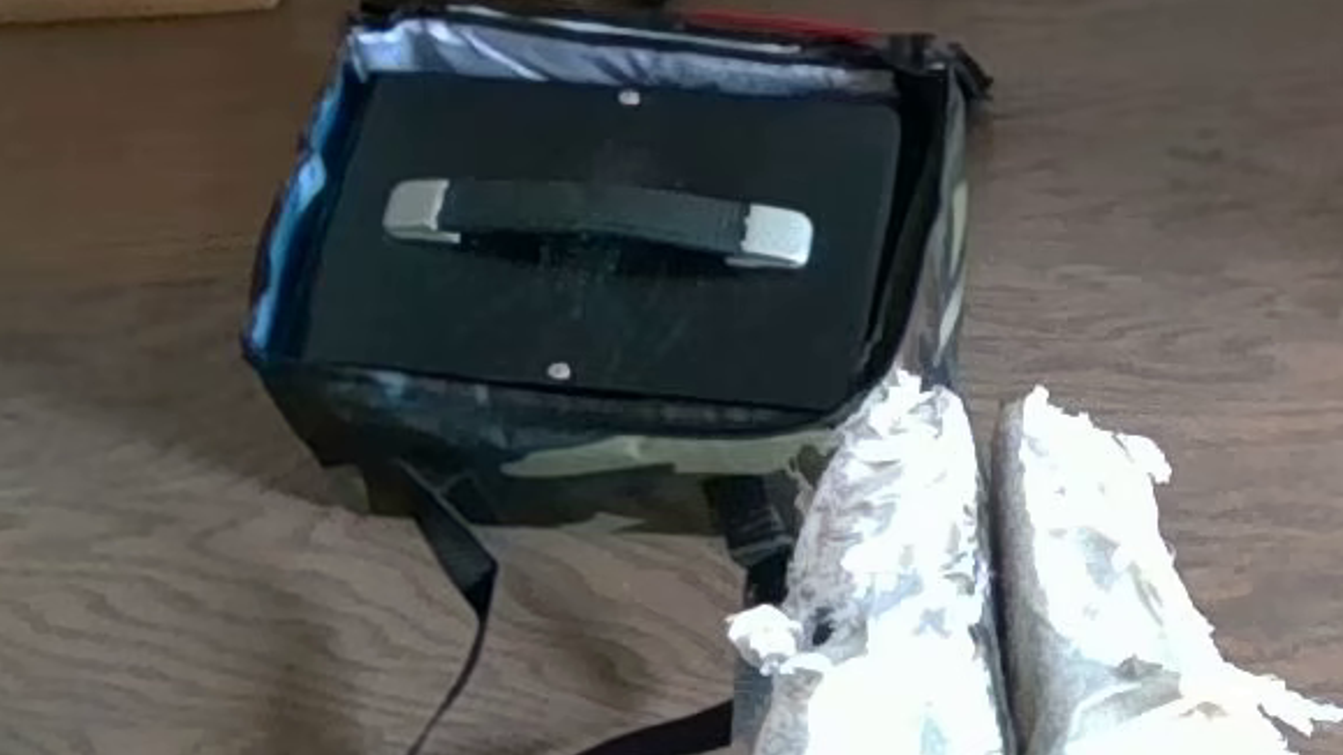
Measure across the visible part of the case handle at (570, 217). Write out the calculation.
Actual size ~ 20.0 cm
Opposite edges: (386, 203), (811, 236)
Apparent size = sqrt((811 - 386)**2 + (236 - 203)**2) = 426 px
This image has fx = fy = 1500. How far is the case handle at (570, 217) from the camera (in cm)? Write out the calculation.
Depth = focal length * actual size / apparent size = 1500 * 20.0 / 426 = 70.4 cm
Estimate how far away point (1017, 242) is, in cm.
84.1
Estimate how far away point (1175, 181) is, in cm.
85.1
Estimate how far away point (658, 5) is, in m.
0.93
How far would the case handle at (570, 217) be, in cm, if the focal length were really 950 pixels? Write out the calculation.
Depth = focal length * actual size / apparent size = 950 * 20.0 / 426 = 44.6 cm
